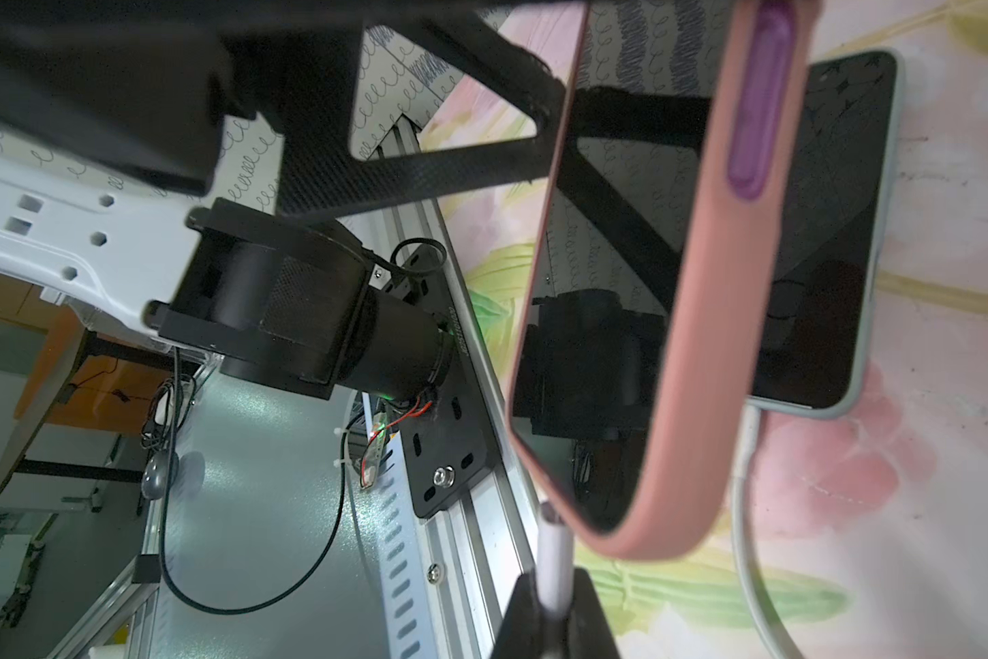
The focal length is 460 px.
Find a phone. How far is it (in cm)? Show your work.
Position in the image: (810, 366)
Edges: (801, 414), (865, 51)
Apparent size = √((865 − 801)² + (414 − 51)²) = 369 px
True size ≈ 15.3 cm
Distance from the camera = focal length × true size ÷ apparent size = 460 × 15.3 ÷ 369 = 19.1 cm
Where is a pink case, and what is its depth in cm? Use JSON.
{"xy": [711, 411], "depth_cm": 5.2}
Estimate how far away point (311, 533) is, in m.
0.367
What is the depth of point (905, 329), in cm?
17.0
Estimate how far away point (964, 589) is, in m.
0.140
